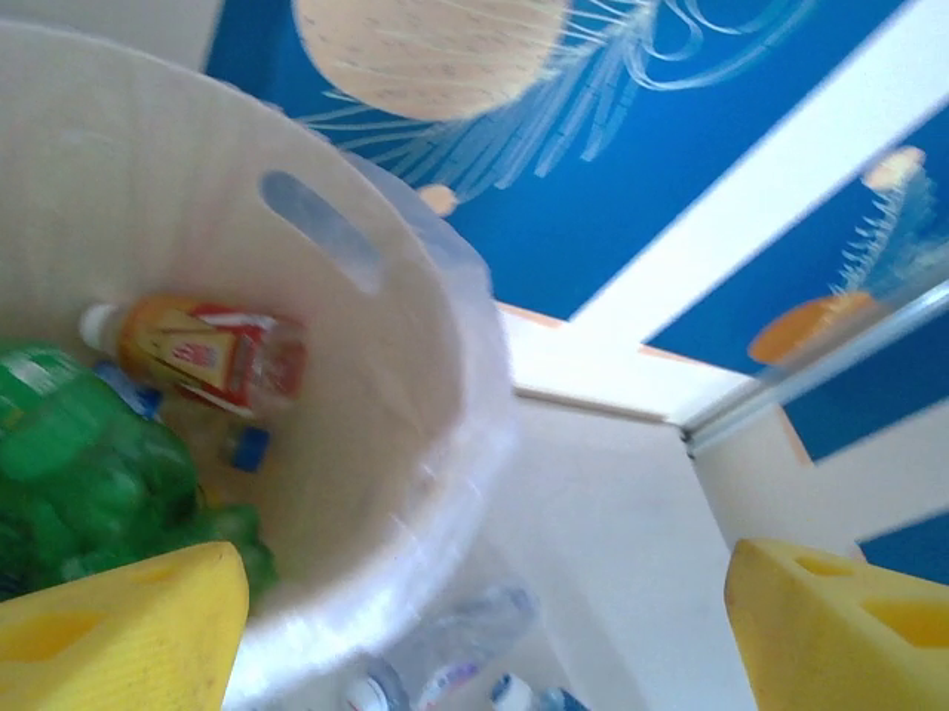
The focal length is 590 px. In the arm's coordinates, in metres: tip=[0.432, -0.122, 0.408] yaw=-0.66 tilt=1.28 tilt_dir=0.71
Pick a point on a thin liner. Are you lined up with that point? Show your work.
Thin liner: at (467, 378)
Spot straight below the gripper: below the picture
Offset right in the picture ≈ 0.049 m
Offset up in the picture ≈ 0.131 m
Picture right, in the arm's axes = (cos(yaw), sin(yaw)) = (cos(-0.66), sin(-0.66)) = (0.790, -0.613)
Picture up, in the arm's axes = (-sin(yaw), cos(yaw)) = (0.613, 0.790)
Move = offset right * picture right + offset up * picture up = 0.049 * (0.790, -0.613) + 0.131 * (0.613, 0.790) = (0.119, 0.073) m
Goal = tip + move = (0.432, -0.122) + (0.119, 0.073) = (0.551, -0.049) m
Length of the move = sqrt(0.119^2 + 0.073^2) = 0.140 m
Lined up (within 0.02 m)? 0.140 >= 0.02, so no
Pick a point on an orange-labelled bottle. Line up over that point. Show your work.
Orange-labelled bottle: at (209, 348)
Spot straight below the gripper: below the picture
Offset right in the picture ≈ -0.051 m
Offset up in the picture ≈ 0.185 m
Picture right, in the arm's axes = (cos(yaw), sin(yaw)) = (cos(-0.66), sin(-0.66)) = (0.790, -0.613)
Picture up, in the arm's axes = (-sin(yaw), cos(yaw)) = (0.613, 0.790)
Move = offset right * picture right + offset up * picture up = -0.051 * (0.790, -0.613) + 0.185 * (0.613, 0.790) = (0.073, 0.177) m
Goal = tip + move = (0.432, -0.122) + (0.073, 0.177) = (0.505, 0.055) m
Length of the move = sqrt(0.073^2 + 0.177^2) = 0.191 m
Lined up to begin with (within 0.02 m)? 0.191 >= 0.02, so no
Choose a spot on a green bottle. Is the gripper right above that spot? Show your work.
Green bottle: at (74, 461)
Spot straight below the gripper: below the picture
Offset right in the picture ≈ -0.085 m
Offset up in the picture ≈ 0.110 m
Picture right, in the arm's axes = (cos(yaw), sin(yaw)) = (cos(-0.66), sin(-0.66)) = (0.790, -0.613)
Picture up, in the arm's axes = (-sin(yaw), cos(yaw)) = (0.613, 0.790)
Move = offset right * picture right + offset up * picture up = -0.085 * (0.790, -0.613) + 0.110 * (0.613, 0.790) = (0.000, 0.139) m
Goal = tip + move = (0.432, -0.122) + (0.000, 0.139) = (0.432, 0.017) m
Length of the move = sqrt(0.000^2 + 0.139^2) = 0.139 m
Lined up (within 0.02 m)? 0.139 >= 0.02, so no
